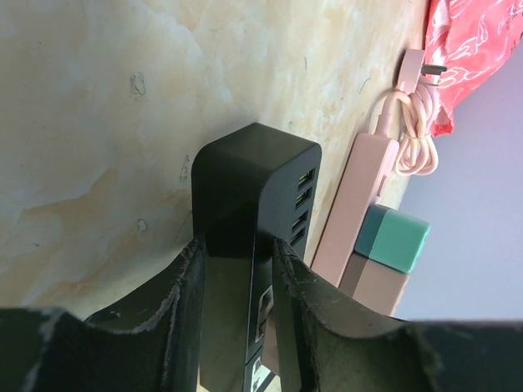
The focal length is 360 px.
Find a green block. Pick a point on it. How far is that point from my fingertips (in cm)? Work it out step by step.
Where the fingertips would meet: pixel (238, 247), depth ≈ 14.9 cm
Green block: pixel (393, 238), depth ≈ 27.6 cm
Ahead = object depth - fingertip depth = 27.6 - 14.9 = 12.7 cm
Right of the fingertips ≈ 11.9 cm
Down from the fingertips ≈ 1.0 cm
Distance = sqrt(ahead^2 + right^2 + down^2) = sqrt(12.7^2 + 11.9^2 + 1.0^2) = 17.4 cm
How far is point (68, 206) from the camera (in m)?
0.10
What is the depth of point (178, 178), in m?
0.13
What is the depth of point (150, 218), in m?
0.13
